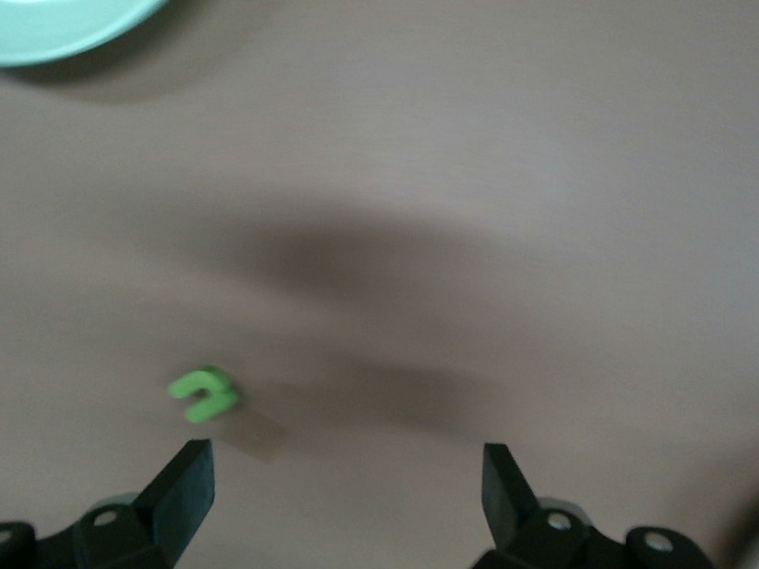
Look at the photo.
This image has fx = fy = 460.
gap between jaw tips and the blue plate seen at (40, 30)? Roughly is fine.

Estimated at 21 cm.

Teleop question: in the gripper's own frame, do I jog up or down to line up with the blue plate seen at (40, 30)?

It's up.

